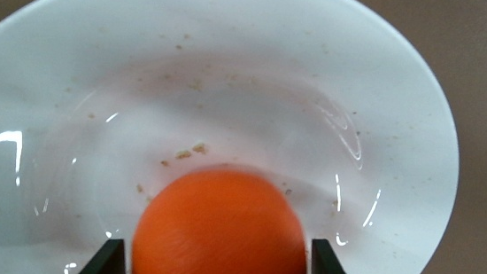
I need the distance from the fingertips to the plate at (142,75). 89 millimetres.
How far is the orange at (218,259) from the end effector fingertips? 51 millimetres.
